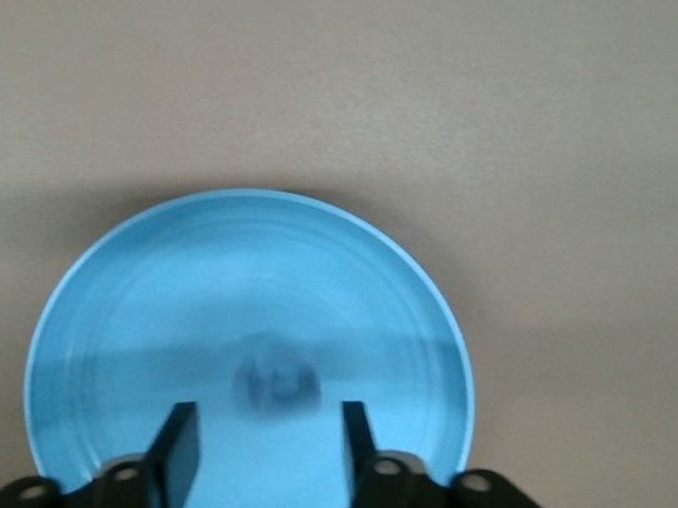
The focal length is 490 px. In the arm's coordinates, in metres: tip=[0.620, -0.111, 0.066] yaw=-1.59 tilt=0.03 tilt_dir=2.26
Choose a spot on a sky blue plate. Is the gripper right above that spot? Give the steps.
Sky blue plate: at (264, 306)
Where the gripper would land: (279, 358)
Error right in the image ≈ -0.006 m
Error up in the image ≈ 0.024 m
Image right, in the arm's axes = (cos(yaw), sin(yaw)) = (cos(-1.59), sin(-1.59)) = (-0.019, -1.000)
Image up, in the arm's axes = (-sin(yaw), cos(yaw)) = (1.000, -0.019)
Move = error right × image right + error up × image up = -0.006 × (-0.019, -1.000) + 0.024 × (1.000, -0.019) = (0.024, 0.006) m
Goal = tip + move = (0.620, -0.111) + (0.024, 0.006) = (0.644, -0.105) m
Length of the move = √(0.024² + 0.006²) = 0.025 m
Lined up (within 0.02 m)? 0.025 ≥ 0.02, so no
